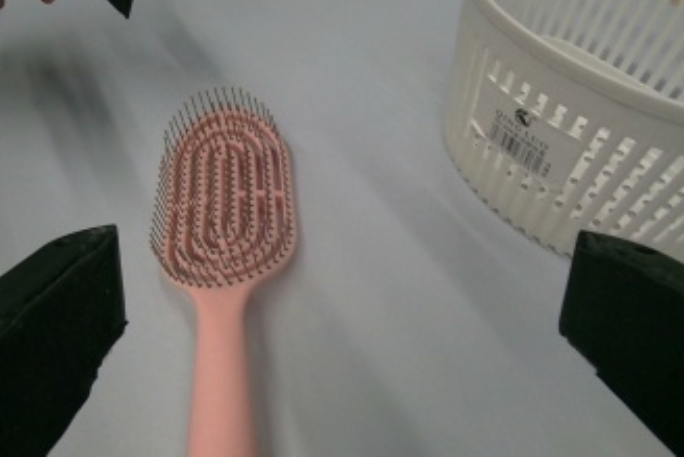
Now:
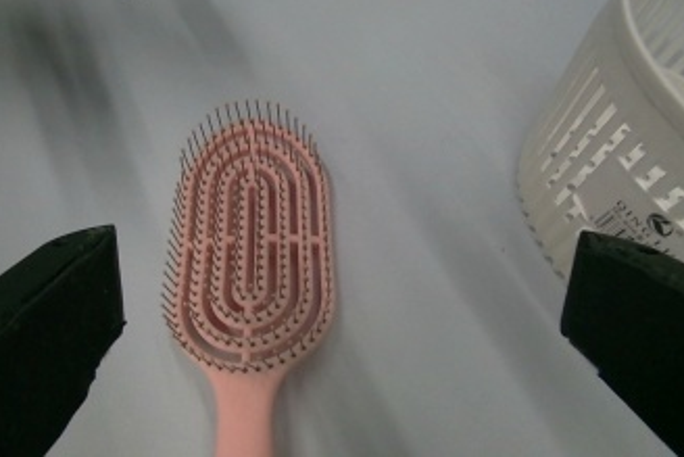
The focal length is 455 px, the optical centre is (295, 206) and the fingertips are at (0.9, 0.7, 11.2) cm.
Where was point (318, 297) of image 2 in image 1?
[280, 233]
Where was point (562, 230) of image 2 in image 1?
[473, 158]
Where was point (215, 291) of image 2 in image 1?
[196, 235]
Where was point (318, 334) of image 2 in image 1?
[281, 258]
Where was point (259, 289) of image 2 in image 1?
[232, 230]
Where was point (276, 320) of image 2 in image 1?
[245, 250]
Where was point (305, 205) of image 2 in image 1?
[268, 168]
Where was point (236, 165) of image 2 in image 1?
[211, 143]
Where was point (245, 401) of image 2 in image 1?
[220, 308]
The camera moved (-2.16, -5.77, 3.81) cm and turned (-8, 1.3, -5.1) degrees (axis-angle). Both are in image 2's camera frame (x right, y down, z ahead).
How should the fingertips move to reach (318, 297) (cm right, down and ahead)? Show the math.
In image 1: (280, 233)
Lens distortion: small
Without the rotation = (280, 233) rotated by (8, -1.3, 5.1) degrees = (270, 168)
Shift in y = 168 − 297 = -129 px
Pixels from centre = 168 − 206 = -38 px
Depth = (focal length × move down − pixels from centre × move ahead) ÷ shift = (455 × (-5.77) − (-38) × 3.81) ÷ (-129) = (-2625.35 − (-144.78)) ÷ (-129) = -2480.57 ÷ (-129) = 19.2 cm
Right of the camera = (x − centre x) × depth ÷ focal length = (318 − 295) × 19.2 ÷ 455 = 1.0 cm
Down from the camera = (y − centre y) × depth ÷ focal length = (297 − 206) × 19.2 ÷ 455 = 3.8 cm
From the fingertips = (right, down, depth) − fingertips = (1.0, 3.8, 19.2) − (0.9, 0.7, 11.2) = (0.1, 3.1, 8.0) cm
Between the fingers? no
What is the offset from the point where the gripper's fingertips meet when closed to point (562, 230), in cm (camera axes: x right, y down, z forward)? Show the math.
In image 1: (473, 158)
Lens distortion: small
Without the rotation = (473, 158) rotated by (8, -1.3, 5.1) degrees = (471, 109)
Shift in y = 109 − 230 = -121 px
Pixels from centre = 109 − 206 = -97 px
Depth = (focal length × move down − pixels from centre × move ahead) ÷ shift = (455 × (-5.77) − (-97) × 3.81) ÷ (-121) = (-2625.35 − (-369.57)) ÷ (-121) = -2255.78 ÷ (-121) = 18.6 cm
Right of the camera = (x − centre x) × depth ÷ focal length = (562 − 295) × 18.6 ÷ 455 = 10.9 cm
Down from the camera = (y − centre y) × depth ÷ focal length = (230 − 206) × 18.6 ÷ 455 = 1.0 cm
From the fingertips = (right, down, depth) − fingertips = (10.9, 1.0, 18.6) − (0.9, 0.7, 11.2) = (10.0, 0.3, 7.4) cm
Between the fingers? no
